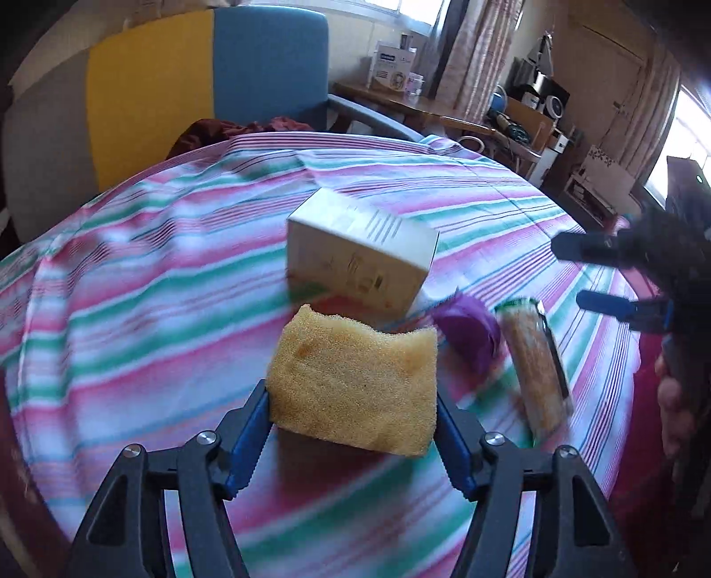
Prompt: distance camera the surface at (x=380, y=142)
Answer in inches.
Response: 16.4

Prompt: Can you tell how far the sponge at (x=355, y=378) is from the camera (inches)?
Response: 4.1

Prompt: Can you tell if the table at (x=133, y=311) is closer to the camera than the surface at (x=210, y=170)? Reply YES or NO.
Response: YES.

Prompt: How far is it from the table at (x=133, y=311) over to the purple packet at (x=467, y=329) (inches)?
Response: 9.2

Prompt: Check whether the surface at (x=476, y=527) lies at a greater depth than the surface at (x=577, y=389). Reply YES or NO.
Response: NO.

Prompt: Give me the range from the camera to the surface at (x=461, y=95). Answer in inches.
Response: 40.7

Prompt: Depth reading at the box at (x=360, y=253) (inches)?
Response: 6.5

